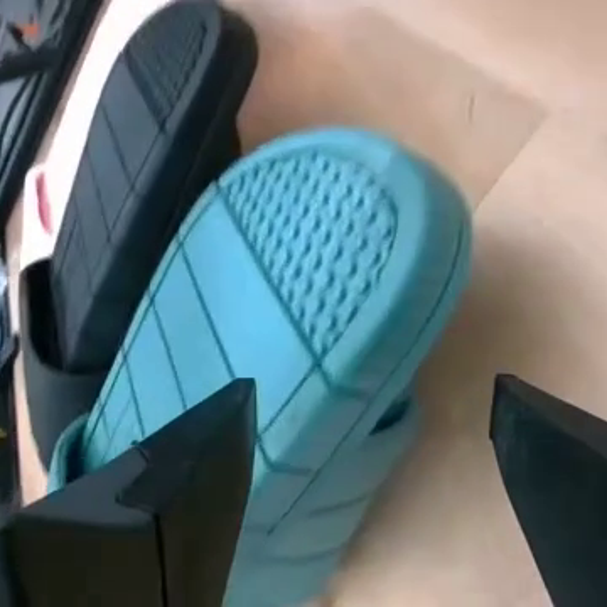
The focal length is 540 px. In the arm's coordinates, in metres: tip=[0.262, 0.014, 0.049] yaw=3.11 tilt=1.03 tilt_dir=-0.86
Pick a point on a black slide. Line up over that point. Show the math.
Black slide: pixel (161, 149)
Where the gripper would land: (526, 422)
Gap right in the picture ≈ -0.085 m
Gap up in the picture ≈ 0.095 m
Picture right, in the arm's axes = (cos(yaw), sin(yaw)) = (cos(3.11), sin(3.11)) = (-1.000, 0.032)
Picture up, in the arm's axes = (-sin(yaw), cos(yaw)) = (-0.032, -1.000)
Move = gap right × picture right + gap up × picture up = -0.085 × (-1.000, 0.032) + 0.095 × (-0.032, -1.000) = (0.082, -0.098) m
New position = tip + move = (0.262, 0.014) + (0.082, -0.098) = (0.344, -0.084) m
Length of the move = √(0.082² + (-0.098)²) = 0.128 m
Lined up already (within 0.02 m)? 0.128 ≥ 0.02, so no
